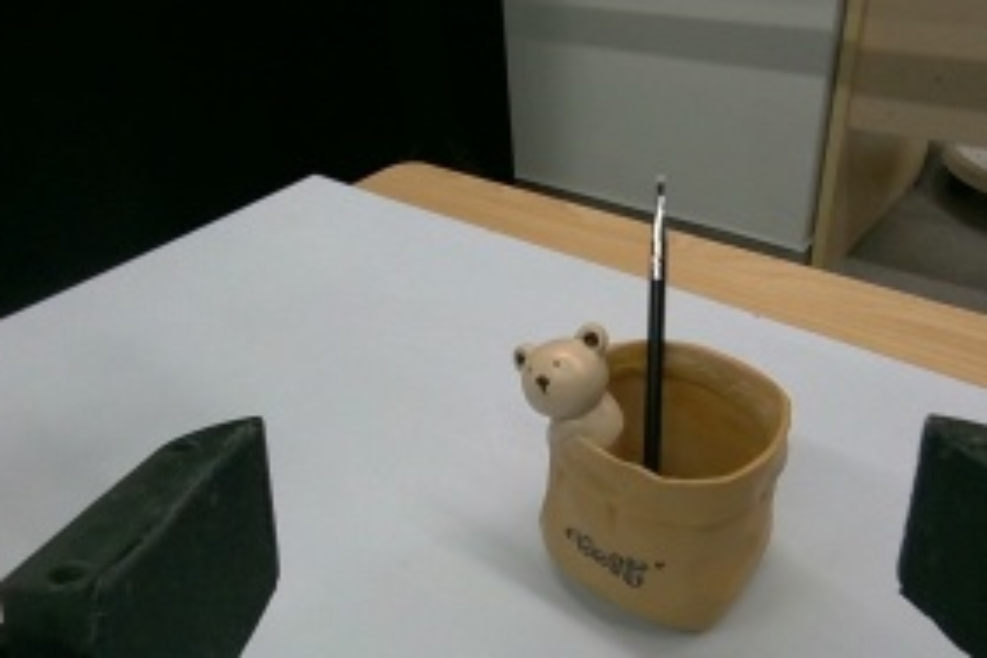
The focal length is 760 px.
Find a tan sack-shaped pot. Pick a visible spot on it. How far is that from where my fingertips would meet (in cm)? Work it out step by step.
Where the fingertips would meet: pixel (579, 449), depth ≈ 11.2 cm
Tan sack-shaped pot: pixel (652, 537), depth ≈ 23.8 cm
Ahead = object depth - fingertip depth = 23.8 - 11.2 = 12.6 cm
Right of the fingertips ≈ 3.3 cm
Down from the fingertips ≈ 3.5 cm
Straight-line distance = sqrt(ahead^2 + right^2 + down^2) = sqrt(12.6^2 + 3.3^2 + 3.5^2) = 13.5 cm
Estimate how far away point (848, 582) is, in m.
0.28
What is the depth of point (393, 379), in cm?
40.4
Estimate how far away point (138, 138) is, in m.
1.11
